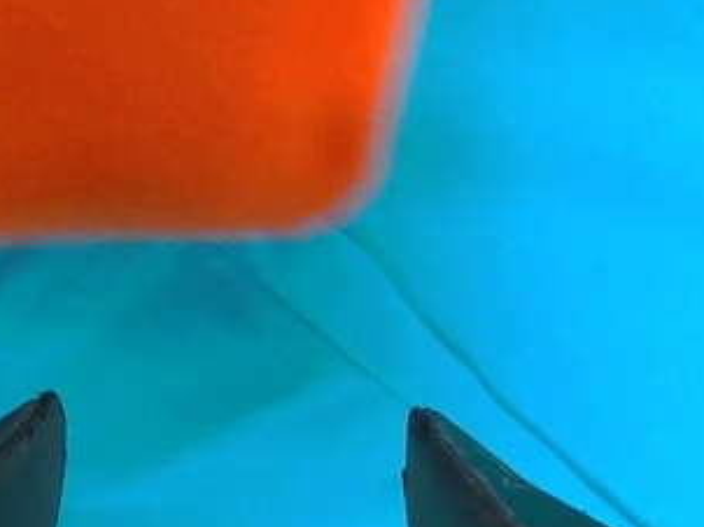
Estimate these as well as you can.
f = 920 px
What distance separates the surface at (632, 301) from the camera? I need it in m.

0.253

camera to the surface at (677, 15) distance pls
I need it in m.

0.220

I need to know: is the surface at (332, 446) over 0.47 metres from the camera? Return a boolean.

False

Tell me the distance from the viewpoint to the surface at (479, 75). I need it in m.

0.208

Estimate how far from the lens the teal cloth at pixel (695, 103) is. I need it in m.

0.233

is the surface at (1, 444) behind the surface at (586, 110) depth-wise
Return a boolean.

False

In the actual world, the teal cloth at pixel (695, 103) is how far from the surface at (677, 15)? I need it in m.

0.024

